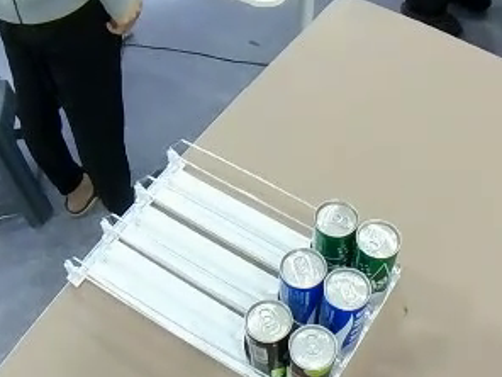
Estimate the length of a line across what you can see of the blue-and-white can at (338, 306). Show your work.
Physical size: about 4.6 cm
Edge pixels: (323, 303), (364, 313)
Size in the image = sqrt((364 - 323)^2 + (313 - 303)^2) = 42 px
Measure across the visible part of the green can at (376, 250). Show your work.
Physical size: about 7.7 cm
Edge pixels: (373, 286), (380, 221)
Size in the image = sqrt((380 - 373)^2 + (286 - 221)^2) = 65 px
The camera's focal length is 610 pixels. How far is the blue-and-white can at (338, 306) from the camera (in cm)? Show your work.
Depth = focal length * physical size / size in the image = 610 * 4.6 / 42 = 66.8 cm
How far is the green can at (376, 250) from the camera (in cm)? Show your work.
Depth = focal length * physical size / size in the image = 610 * 7.7 / 65 = 72.3 cm
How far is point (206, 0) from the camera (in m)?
2.437
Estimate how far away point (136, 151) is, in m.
2.026
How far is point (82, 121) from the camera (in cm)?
137.3
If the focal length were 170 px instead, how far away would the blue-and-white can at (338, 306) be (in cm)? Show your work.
Depth = focal length * physical size / size in the image = 170 * 4.6 / 42 = 18.6 cm
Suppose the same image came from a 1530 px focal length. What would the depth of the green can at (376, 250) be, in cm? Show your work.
Depth = focal length * physical size / size in the image = 1530 * 7.7 / 65 = 181.2 cm
